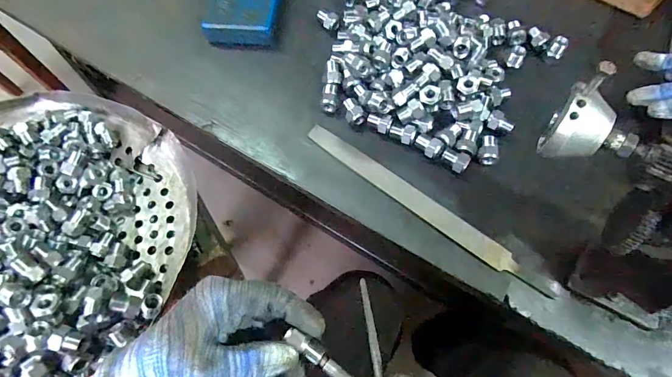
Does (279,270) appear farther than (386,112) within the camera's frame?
Yes

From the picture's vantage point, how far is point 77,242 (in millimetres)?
441

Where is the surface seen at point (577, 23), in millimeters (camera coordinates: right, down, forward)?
(322, -221, 526)

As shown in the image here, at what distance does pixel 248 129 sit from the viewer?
47.6 cm

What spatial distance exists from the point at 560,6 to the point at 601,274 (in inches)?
14.44

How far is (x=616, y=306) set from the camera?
1.232ft

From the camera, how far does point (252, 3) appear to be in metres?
0.517

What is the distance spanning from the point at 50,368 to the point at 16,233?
0.471ft

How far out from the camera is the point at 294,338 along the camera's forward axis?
26.2cm

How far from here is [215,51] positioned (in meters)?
0.551

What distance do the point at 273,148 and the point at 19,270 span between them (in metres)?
0.274

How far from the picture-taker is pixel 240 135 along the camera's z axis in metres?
0.470

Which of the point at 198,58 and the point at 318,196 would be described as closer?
the point at 318,196

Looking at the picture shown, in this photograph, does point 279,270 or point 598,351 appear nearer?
point 598,351

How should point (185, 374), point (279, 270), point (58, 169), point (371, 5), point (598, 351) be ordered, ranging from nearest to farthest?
point (185, 374) → point (598, 351) → point (58, 169) → point (371, 5) → point (279, 270)

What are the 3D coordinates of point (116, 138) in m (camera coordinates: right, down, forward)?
(-0.282, -0.065, 0.506)

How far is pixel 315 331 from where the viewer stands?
0.854 feet

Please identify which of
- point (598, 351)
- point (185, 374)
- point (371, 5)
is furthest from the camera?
point (371, 5)

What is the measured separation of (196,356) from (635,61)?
552 millimetres

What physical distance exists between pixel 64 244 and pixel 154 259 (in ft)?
0.308

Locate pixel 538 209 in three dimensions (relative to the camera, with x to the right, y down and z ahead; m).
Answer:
(0.216, 0.022, 0.421)

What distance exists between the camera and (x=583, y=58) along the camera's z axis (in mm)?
515

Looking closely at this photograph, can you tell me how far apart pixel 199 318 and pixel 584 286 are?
1.157 ft
